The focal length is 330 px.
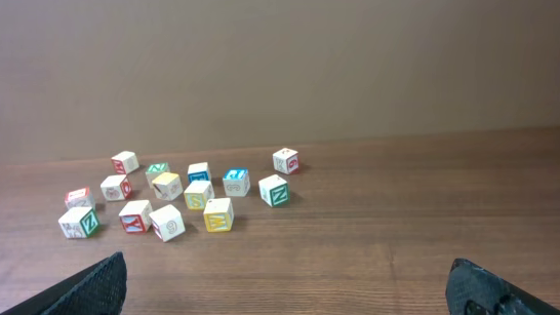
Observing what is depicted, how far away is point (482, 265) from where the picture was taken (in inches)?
12.77

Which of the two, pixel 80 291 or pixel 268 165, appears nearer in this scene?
pixel 80 291

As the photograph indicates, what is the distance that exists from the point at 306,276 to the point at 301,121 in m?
0.34

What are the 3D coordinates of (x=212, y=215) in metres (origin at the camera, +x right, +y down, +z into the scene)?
(-0.082, 0.072, 0.412)

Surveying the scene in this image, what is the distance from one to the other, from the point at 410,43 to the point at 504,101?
0.20m

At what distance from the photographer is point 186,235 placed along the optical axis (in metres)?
0.42

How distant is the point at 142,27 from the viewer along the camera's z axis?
56.9 cm

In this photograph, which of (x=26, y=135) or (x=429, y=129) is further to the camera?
(x=26, y=135)

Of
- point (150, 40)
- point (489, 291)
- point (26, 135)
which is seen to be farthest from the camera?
point (26, 135)

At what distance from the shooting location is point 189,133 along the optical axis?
65.5 cm

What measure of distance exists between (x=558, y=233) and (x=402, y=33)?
35.6 centimetres

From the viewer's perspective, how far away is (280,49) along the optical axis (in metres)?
0.57

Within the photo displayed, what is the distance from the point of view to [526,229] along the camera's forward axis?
14.17 inches

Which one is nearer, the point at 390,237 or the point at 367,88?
the point at 390,237

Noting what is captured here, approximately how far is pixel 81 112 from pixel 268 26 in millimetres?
405

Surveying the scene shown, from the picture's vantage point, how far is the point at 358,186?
0.48 meters

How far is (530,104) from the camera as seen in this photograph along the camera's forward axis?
0.57 metres

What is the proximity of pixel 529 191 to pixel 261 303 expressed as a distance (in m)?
0.37

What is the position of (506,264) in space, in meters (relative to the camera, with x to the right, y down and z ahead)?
(0.223, 0.105, 0.322)

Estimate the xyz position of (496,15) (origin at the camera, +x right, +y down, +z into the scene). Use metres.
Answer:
(0.345, -0.225, 0.513)

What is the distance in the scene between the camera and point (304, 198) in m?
0.47

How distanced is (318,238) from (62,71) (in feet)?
1.85

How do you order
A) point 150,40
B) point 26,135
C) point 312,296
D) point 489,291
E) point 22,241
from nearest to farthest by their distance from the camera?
point 489,291 < point 312,296 < point 22,241 < point 150,40 < point 26,135
